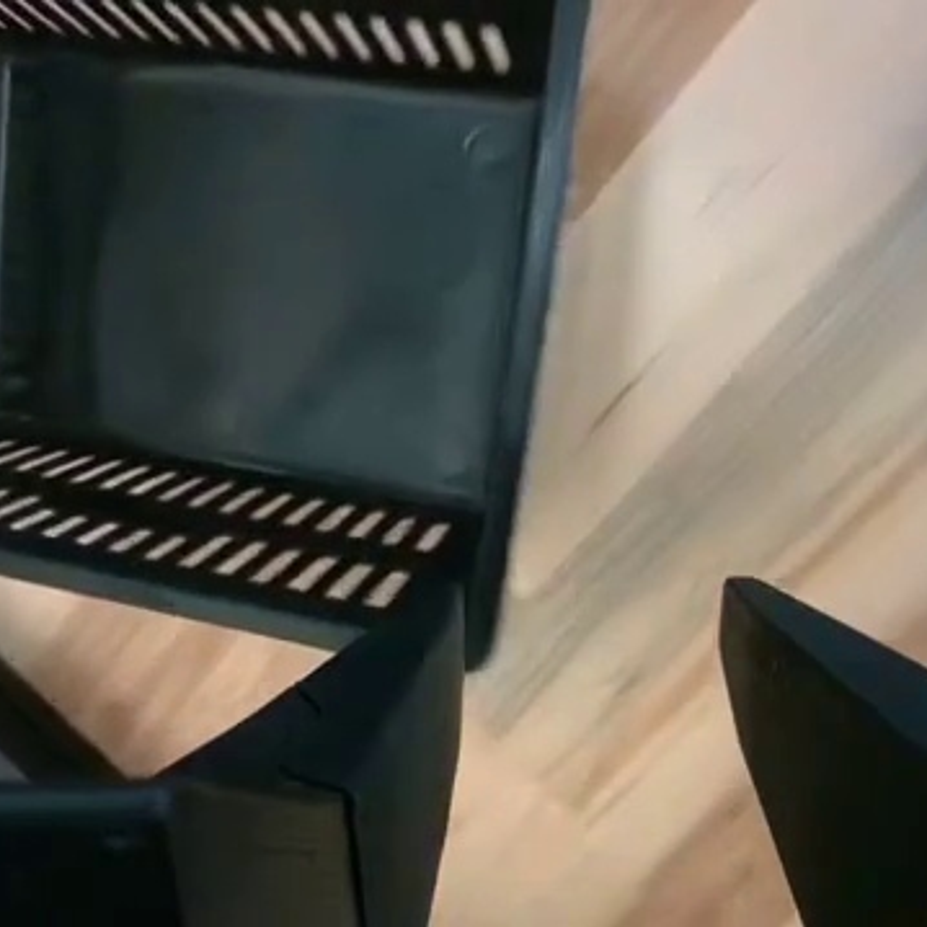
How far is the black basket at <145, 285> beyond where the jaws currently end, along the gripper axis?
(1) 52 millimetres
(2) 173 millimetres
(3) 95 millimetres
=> 3
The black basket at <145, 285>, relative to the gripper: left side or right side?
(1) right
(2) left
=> 2
